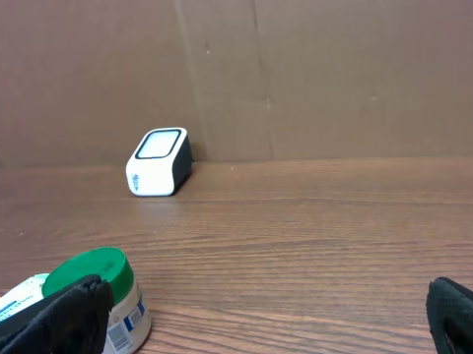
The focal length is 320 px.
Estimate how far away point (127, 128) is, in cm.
70.8
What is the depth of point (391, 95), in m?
0.556
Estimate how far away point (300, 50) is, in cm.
55.6
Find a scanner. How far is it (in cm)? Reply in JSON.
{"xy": [160, 161], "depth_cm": 55.2}
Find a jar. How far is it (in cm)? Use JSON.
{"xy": [113, 270], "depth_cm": 26.4}
